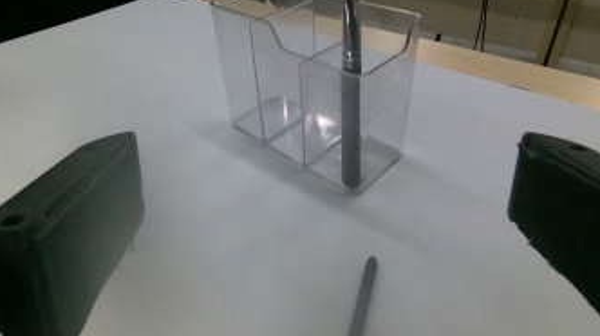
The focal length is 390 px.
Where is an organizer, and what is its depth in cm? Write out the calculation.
Location: (273, 87)
Edge pixels: (223, 68), (409, 106)
Size in pixels = sqrt((409 - 223)**2 + (106 - 68)**2) = 190 px
Actual size ~ 13.1 cm
Distance = focal length * actual size / size in pixels = 390 * 13.1 / 190 = 26.9 cm
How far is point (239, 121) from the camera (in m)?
0.306
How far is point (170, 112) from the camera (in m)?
0.339
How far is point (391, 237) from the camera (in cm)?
21.6
